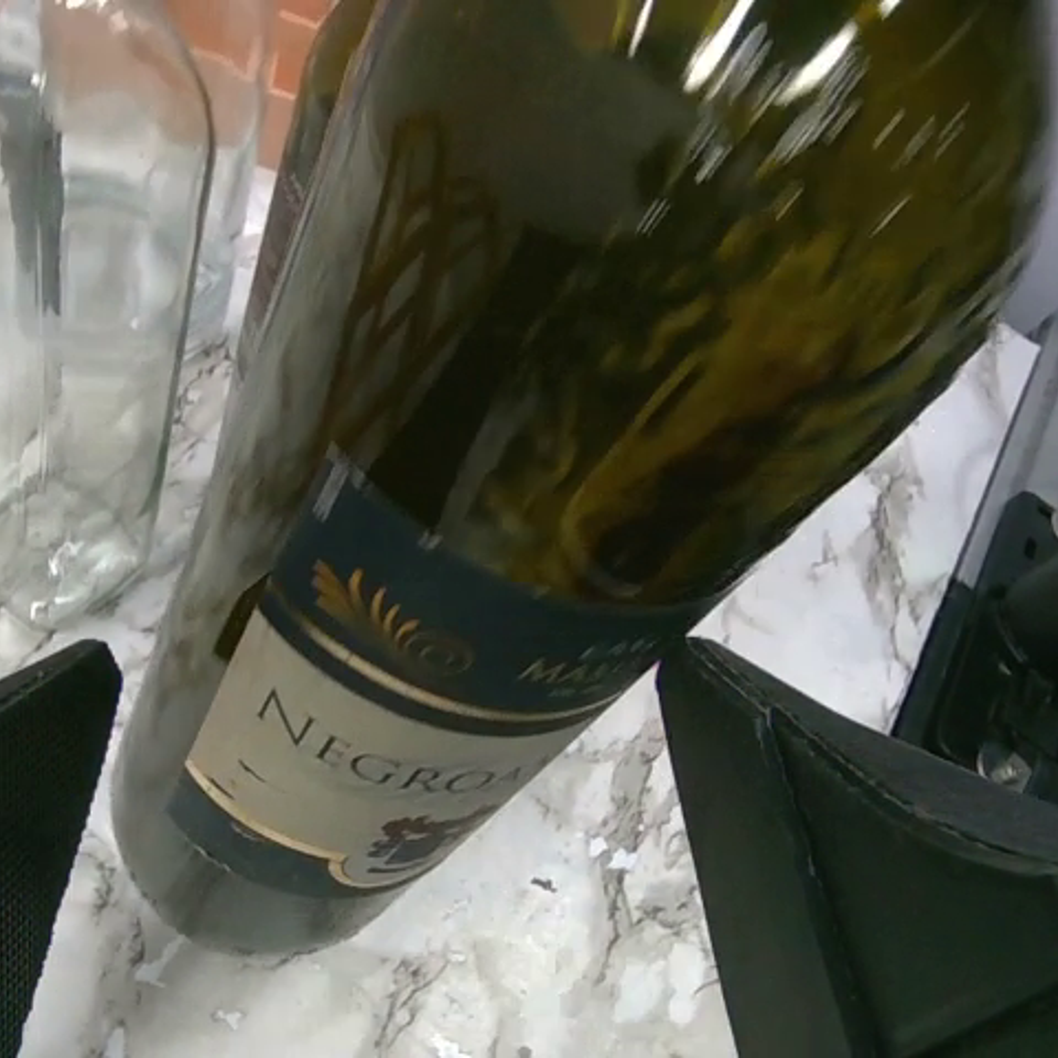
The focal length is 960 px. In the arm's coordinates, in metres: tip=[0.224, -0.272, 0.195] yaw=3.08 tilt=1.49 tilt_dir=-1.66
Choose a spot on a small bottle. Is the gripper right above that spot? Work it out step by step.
Small bottle: pixel (36, 100)
Going straight down, the gripper lands at: (385, 661)
Offset right in the picture ≈ -0.072 m
Offset up in the picture ≈ 0.091 m
Picture right, in the arm's axes = (cos(yaw), sin(yaw)) = (cos(3.08), sin(3.08)) = (-0.998, 0.062)
Picture up, in the arm's axes = (-sin(yaw), cos(yaw)) = (-0.062, -0.998)
Move = offset right × picture right + offset up × picture up = -0.072 × (-0.998, 0.062) + 0.091 × (-0.062, -0.998) = (0.066, -0.095) m
Goal = tip + move = (0.224, -0.272) + (0.066, -0.095) = (0.290, -0.367) m
Length of the move = √(0.066² + (-0.095)²) = 0.116 m
Lined up (within 0.02 m)? 0.116 ≥ 0.02, so no
